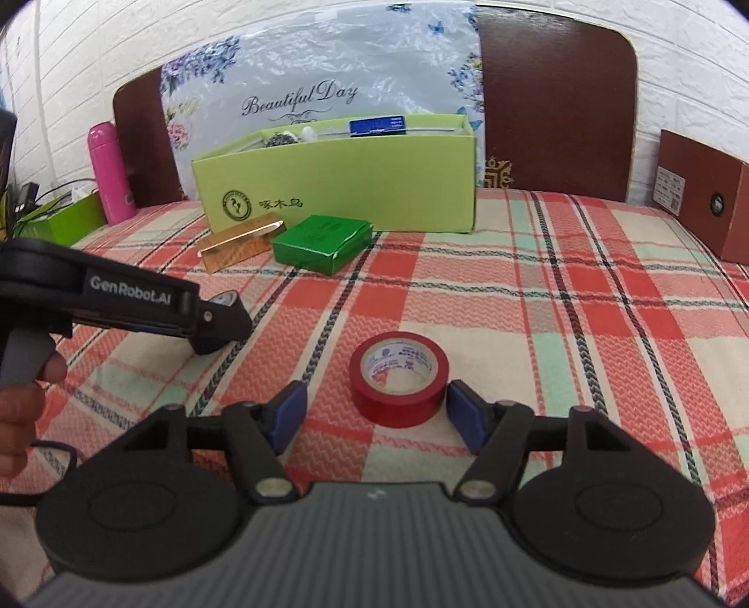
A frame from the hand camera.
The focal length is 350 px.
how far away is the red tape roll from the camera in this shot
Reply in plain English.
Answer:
The depth is 159 millimetres.
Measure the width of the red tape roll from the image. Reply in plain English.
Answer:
I'd estimate 43 millimetres.
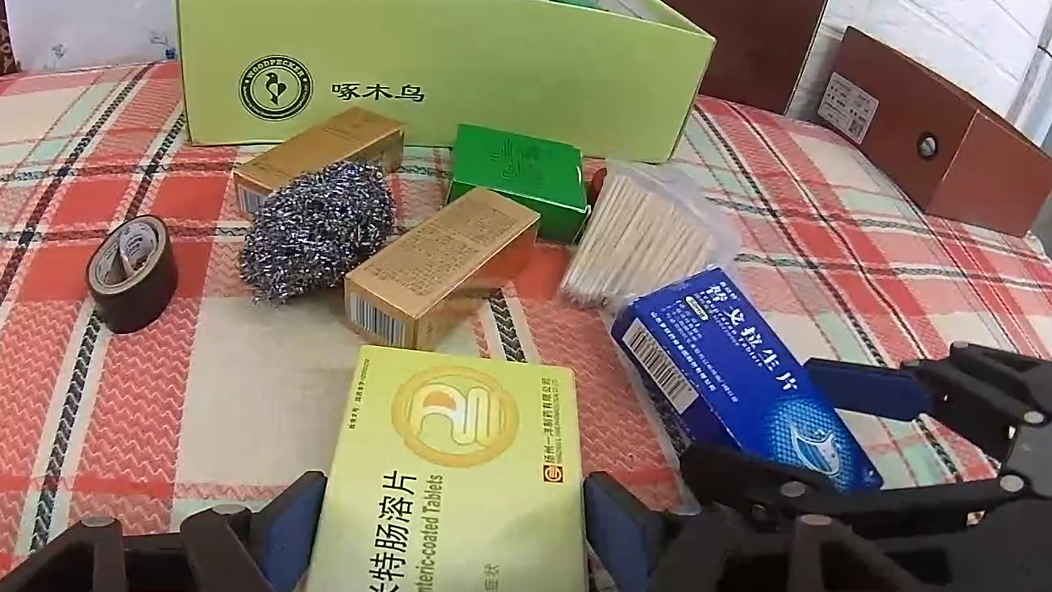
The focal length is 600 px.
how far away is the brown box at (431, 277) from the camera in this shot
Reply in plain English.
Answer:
The depth is 198 millimetres.
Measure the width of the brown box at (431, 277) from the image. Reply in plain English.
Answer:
I'd estimate 36 millimetres.
